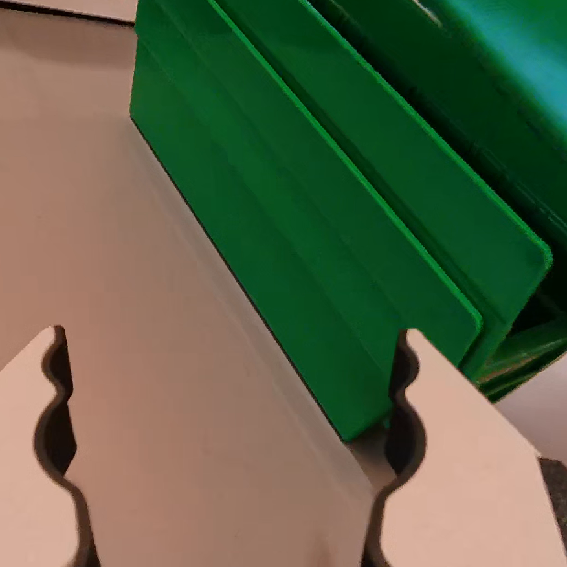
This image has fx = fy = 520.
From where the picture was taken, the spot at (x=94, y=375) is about 21.9 centimetres away.
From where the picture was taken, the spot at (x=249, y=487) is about 21.3 centimetres away.
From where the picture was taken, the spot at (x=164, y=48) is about 31.7 centimetres away.
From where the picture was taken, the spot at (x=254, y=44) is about 26.2 centimetres away.
